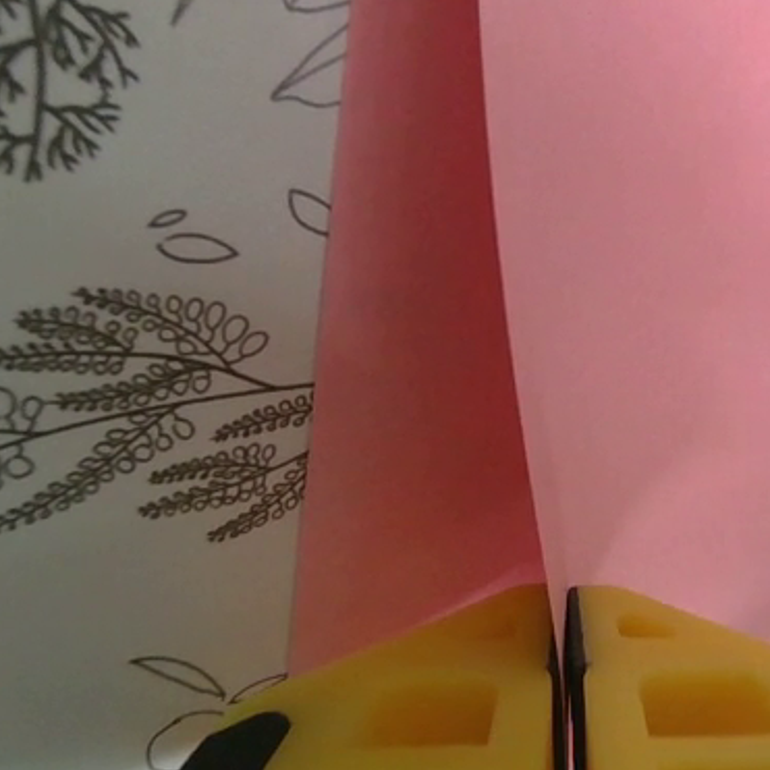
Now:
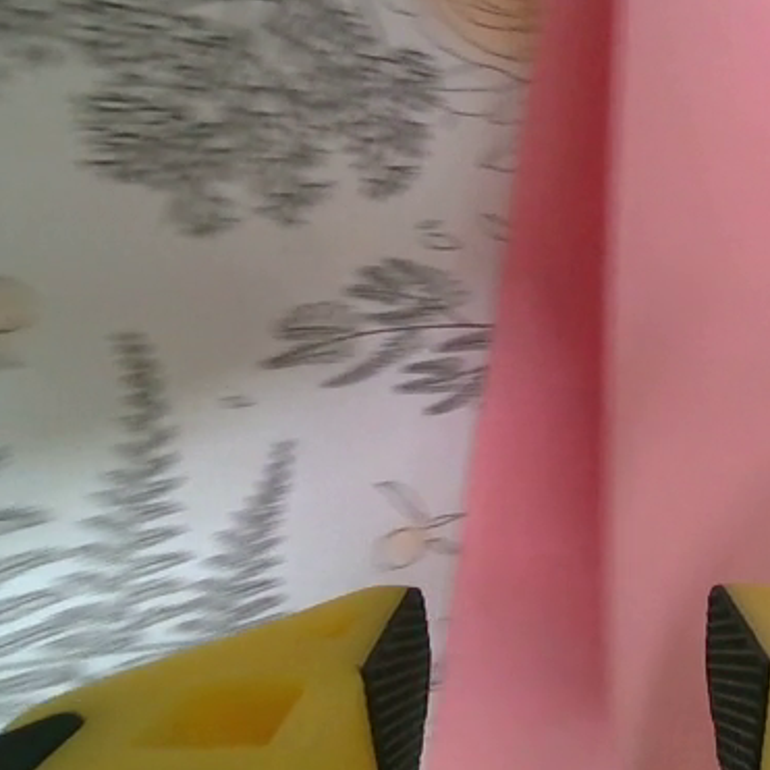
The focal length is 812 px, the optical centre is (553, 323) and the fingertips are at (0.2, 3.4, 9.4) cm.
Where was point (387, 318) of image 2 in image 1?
[99, 399]
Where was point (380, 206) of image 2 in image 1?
[47, 189]
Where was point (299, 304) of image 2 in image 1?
out of view
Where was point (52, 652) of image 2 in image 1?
out of view
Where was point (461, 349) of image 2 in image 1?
[263, 430]
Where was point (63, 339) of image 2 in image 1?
out of view
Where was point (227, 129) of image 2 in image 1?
out of view
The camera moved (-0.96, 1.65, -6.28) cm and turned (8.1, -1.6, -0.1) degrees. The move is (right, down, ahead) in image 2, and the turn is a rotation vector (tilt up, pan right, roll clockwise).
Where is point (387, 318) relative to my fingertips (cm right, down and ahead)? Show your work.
Match in image 1: (99, 399)
Lens distortion: small
Corrected for the turn = (99, 399) rotated by (-8.1, 1.6, 0.1) degrees = (118, 514)
Shift in x = 118 − 387 = -269 px
Pixels from centre = 118 − 553 = -435 px
Depth = (focal length × move right − pixels from centre × move ahead) ÷ shift = (812 × (-0.96) − (-435) × (-6.28)) ÷ (-269) = (-779.52 − 2731.8) ÷ (-269) = -3511.32 ÷ (-269) = 13.1 cm
Right of the camera = (x − centre x) × depth ÷ focal length = (387 − 553) × 13.1 ÷ 812 = -2.7 cm
Down from the camera = (y − centre y) × depth ÷ focal length = (318 − 323) × 13.1 ÷ 812 = -0.1 cm
From the fingertips = (right, down, depth) − fingertips = (-2.7, -0.1, 13.1) − (0.2, 3.4, 9.4) = (-2.9, -3.5, 3.7) cm
Between the fingers? no
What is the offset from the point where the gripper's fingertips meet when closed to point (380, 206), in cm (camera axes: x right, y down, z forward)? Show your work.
Match in image 1: (47, 189)
Lens distortion: small
Corrected for the turn = (47, 189) rotated by (-8.1, 1.6, 0.1) degrees = (84, 305)
Shift in x = 84 − 380 = -296 px
Pixels from centre = 84 − 553 = -469 px
Depth = (focal length × move right − pixels from centre × move ahead) ÷ shift = (812 × (-0.96) − (-469) × (-6.28)) ÷ (-296) = (-779.52 − 2945.32) ÷ (-296) = -3724.84 ÷ (-296) = 12.6 cm
Right of the camera = (x − centre x) × depth ÷ focal length = (380 − 553) × 12.6 ÷ 812 = -2.7 cm
Down from the camera = (y − centre y) × depth ÷ focal length = (206 − 323) × 12.6 ÷ 812 = -1.8 cm
From the fingertips = (right, down, depth) − fingertips = (-2.7, -1.8, 12.6) − (0.2, 3.4, 9.4) = (-2.9, -5.2, 3.2) cm
Between the fingers? no
